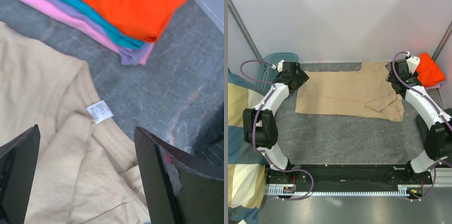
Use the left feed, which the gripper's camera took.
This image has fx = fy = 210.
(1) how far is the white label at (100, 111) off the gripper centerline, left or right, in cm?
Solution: 1.9 centimeters right
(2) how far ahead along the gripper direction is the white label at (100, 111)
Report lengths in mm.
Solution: 115 millimeters
